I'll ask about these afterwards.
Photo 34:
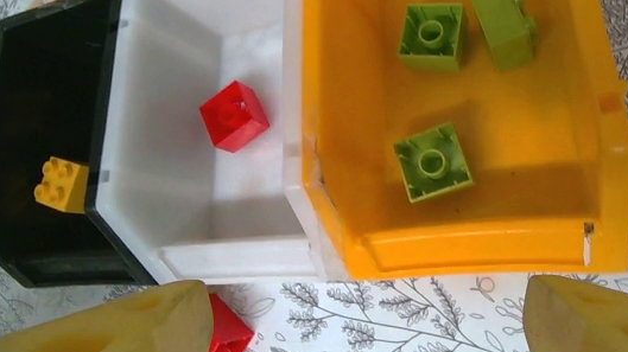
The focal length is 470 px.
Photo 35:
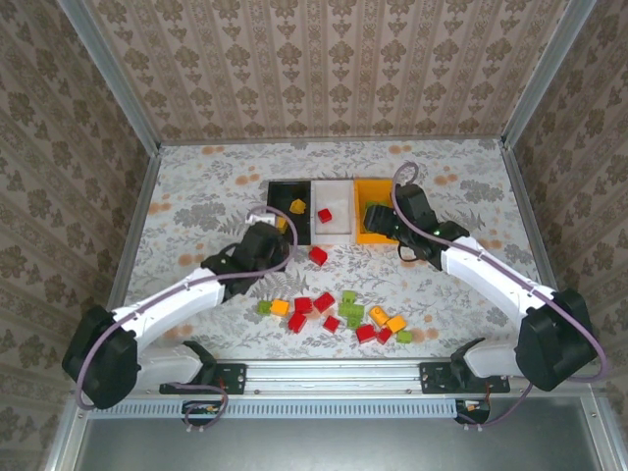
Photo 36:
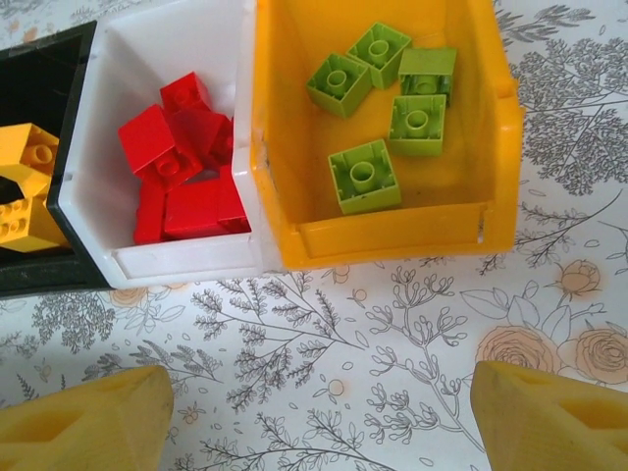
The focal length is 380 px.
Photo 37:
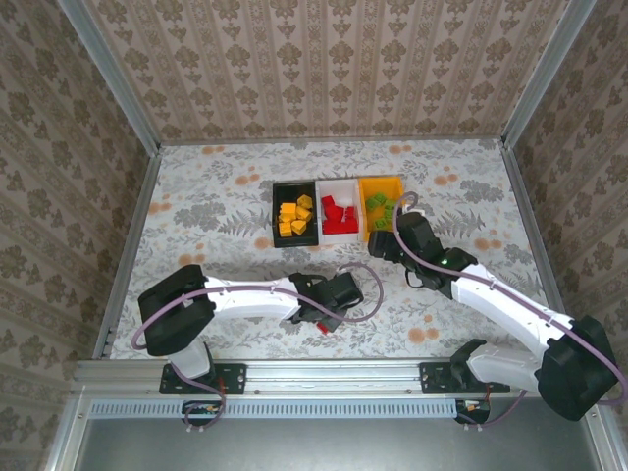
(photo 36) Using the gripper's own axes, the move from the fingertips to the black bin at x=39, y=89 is 22.9 centimetres left, 4.9 centimetres up and 26.9 centimetres forward.
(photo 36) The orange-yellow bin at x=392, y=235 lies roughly 11.5 centimetres from the fingertips.
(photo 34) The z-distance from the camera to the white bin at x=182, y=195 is 27.8 centimetres.
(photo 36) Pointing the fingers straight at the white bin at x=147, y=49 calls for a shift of 12.2 centimetres left and 7.7 centimetres up.
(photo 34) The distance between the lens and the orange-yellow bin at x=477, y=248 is 19.6 centimetres.
